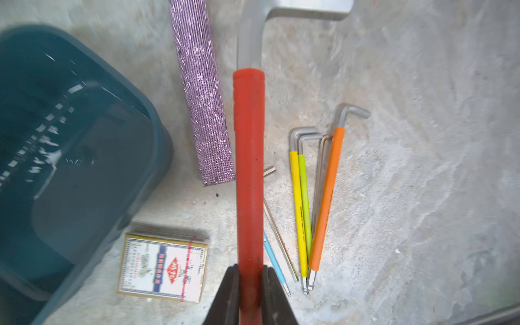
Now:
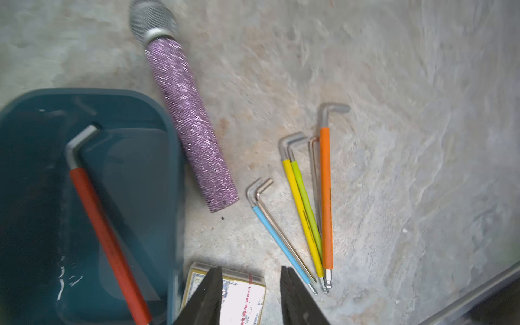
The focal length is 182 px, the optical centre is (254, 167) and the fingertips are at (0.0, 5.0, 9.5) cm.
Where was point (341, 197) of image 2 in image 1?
[341, 203]
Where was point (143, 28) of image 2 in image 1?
out of view
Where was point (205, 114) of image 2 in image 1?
[215, 81]
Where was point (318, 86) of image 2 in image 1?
[342, 84]
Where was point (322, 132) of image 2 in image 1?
[336, 132]
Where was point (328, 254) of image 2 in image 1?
[316, 256]
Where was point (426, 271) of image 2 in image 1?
[409, 296]
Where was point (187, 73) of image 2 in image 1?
[206, 33]
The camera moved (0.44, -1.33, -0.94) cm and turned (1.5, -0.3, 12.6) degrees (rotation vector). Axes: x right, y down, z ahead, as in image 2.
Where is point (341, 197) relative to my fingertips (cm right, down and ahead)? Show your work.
Same point in image 1: (341, 203)
Lens distortion: small
Corrected for the turn = (341, 203) rotated by (-1.5, 0.3, -12.6) degrees = (349, 188)
Parallax in y = 188 − 197 = -9 px, too small to triangulate
Depth ≈ 23.2 cm
Right of the camera ≈ 11.1 cm
Down from the camera ≈ 3.6 cm
From the fingertips = (right, down, depth) − fingertips = (11.1, 3.6, 23.2) − (0.0, 5.0, 9.5) = (11.1, -1.4, 13.7) cm
Between the fingers? no
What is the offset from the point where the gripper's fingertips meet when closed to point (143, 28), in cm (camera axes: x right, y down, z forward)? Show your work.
Same point in image 1: out of view, so can't triangulate
Depth ≈ 19.2 cm
Right of the camera ≈ -11.8 cm
Down from the camera ≈ -13.8 cm
From the fingertips = (right, down, depth) − fingertips = (-11.8, -13.8, 19.2) − (0.0, 5.0, 9.5) = (-11.8, -18.8, 9.7) cm
Between the fingers? no
